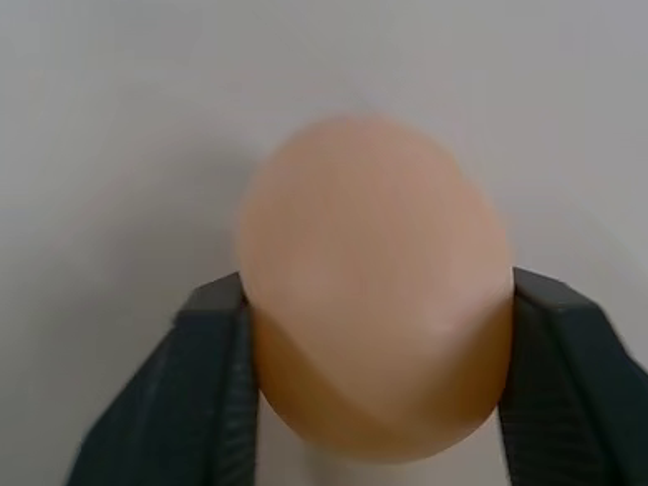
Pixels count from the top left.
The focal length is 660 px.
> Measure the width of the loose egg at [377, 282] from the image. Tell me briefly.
About 34 millimeters, judging by the image.
